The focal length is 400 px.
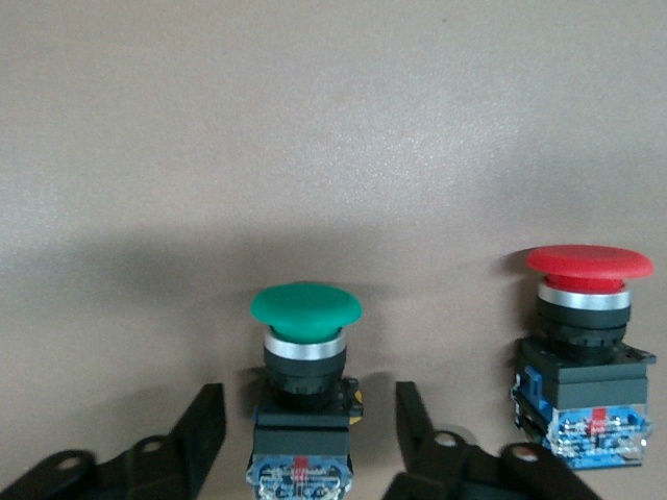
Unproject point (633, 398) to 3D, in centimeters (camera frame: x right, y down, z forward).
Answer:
(10.0, 5.0, 13.5)

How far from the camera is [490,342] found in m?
0.160

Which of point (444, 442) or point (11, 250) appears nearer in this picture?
point (444, 442)

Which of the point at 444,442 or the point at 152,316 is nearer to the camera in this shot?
the point at 444,442

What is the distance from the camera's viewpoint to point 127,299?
152mm

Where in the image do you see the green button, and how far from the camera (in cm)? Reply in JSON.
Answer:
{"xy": [304, 376], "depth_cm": 13.1}

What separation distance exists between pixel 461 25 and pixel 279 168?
0.084 metres

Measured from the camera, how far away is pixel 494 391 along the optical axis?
163mm

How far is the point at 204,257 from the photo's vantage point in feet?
0.496

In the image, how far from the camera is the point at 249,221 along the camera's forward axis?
150 mm

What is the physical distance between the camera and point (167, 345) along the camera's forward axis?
0.508ft

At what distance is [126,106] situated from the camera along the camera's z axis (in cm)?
14.3

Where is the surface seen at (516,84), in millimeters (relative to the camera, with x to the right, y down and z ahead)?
(67, -62, 148)

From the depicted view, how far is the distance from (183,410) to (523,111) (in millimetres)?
174

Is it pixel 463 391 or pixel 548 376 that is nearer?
pixel 548 376

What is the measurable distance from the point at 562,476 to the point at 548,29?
0.147 meters

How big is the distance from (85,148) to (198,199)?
44 mm

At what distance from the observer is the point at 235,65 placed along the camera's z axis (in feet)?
0.470
